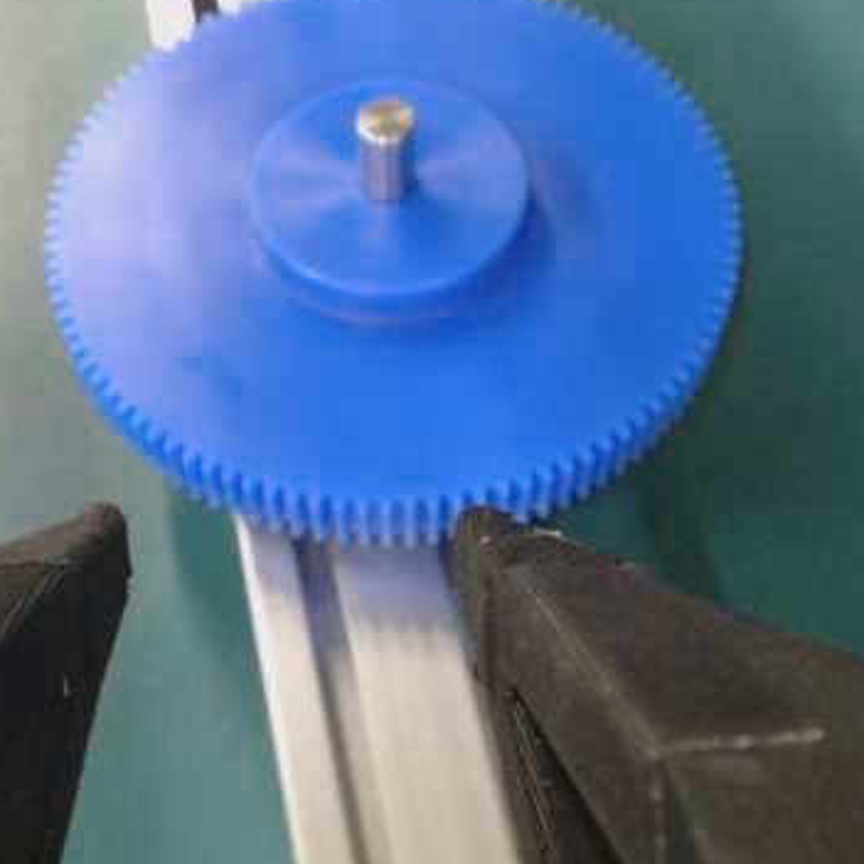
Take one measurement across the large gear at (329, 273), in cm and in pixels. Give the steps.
Physical span ≈ 14.8 cm
Opposite edges: (66, 337), (729, 178)
Span in the image = sqrt((729 - 66)^2 + (337 - 178)^2) = 682 px
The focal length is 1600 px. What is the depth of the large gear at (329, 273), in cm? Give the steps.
Depth = focal length * physical span / span in the image = 1600 * 14.8 / 682 = 34.7 cm
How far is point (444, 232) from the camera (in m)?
0.33
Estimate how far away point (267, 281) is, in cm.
34.1
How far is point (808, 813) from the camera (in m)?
0.08
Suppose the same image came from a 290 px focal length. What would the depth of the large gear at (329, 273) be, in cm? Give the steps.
Depth = focal length * physical span / span in the image = 290 * 14.8 / 682 = 6.3 cm
